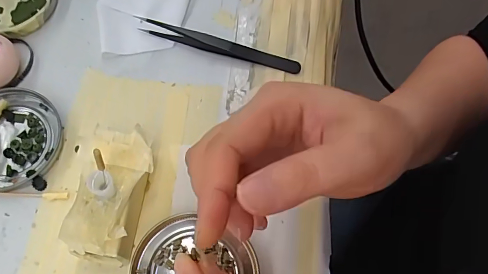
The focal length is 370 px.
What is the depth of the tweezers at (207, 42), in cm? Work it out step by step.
Edge pixels: (139, 20), (299, 64)
True size across the line of sight: about 12.9 cm
Size in the image = sqrt((299 - 139)^2 + (64 - 20)^2) = 166 px
Distance = focal length * true size / size in the image = 370 * 12.9 / 166 = 28.8 cm
